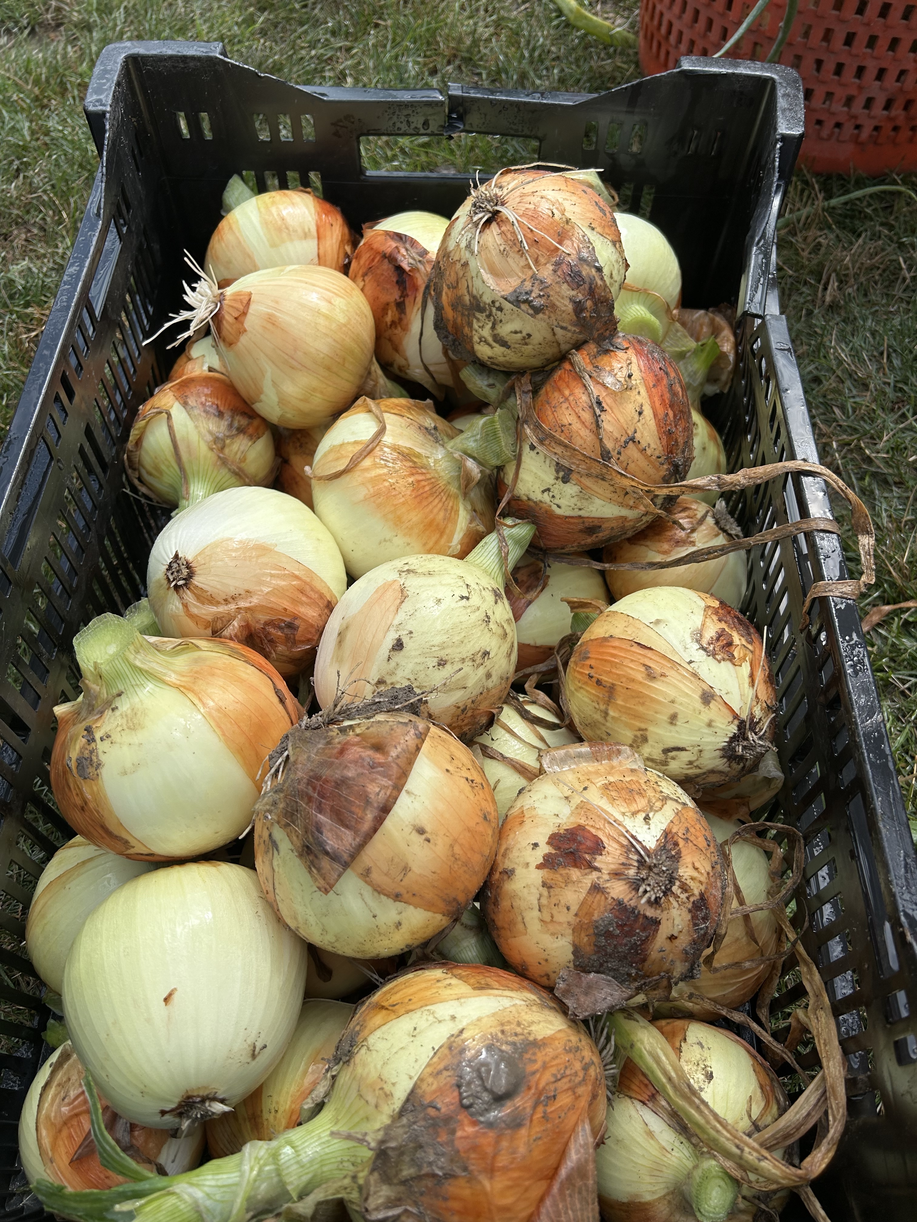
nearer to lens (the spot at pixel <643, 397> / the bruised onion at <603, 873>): the bruised onion at <603, 873>
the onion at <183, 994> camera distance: 18.7 in
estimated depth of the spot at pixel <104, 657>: 20.2 in
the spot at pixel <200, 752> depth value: 20.0 in
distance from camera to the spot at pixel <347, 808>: 18.3 in
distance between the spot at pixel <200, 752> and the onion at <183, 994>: 3.6 in
